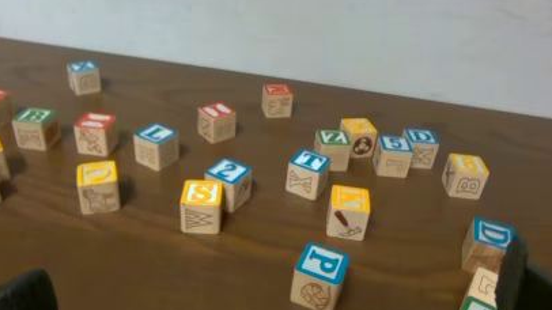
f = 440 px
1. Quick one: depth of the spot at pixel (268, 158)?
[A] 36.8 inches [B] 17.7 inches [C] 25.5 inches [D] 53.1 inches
[B] 17.7 inches
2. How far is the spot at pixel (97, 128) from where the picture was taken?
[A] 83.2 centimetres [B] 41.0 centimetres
[B] 41.0 centimetres
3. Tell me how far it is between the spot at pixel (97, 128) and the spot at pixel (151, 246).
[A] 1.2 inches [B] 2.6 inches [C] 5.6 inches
[C] 5.6 inches
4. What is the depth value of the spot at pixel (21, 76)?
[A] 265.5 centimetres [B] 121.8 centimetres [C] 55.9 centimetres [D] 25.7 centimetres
[C] 55.9 centimetres
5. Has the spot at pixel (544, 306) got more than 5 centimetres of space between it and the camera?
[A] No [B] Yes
[B] Yes
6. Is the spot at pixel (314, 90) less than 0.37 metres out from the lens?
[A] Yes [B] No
[B] No
